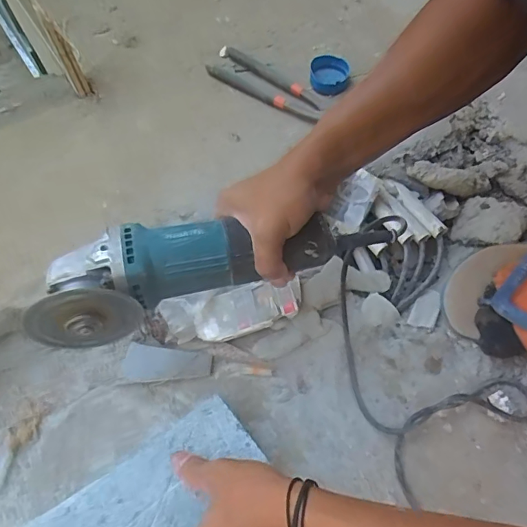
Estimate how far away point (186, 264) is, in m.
0.40
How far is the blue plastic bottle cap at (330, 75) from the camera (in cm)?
66.4
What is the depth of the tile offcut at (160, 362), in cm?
54.0
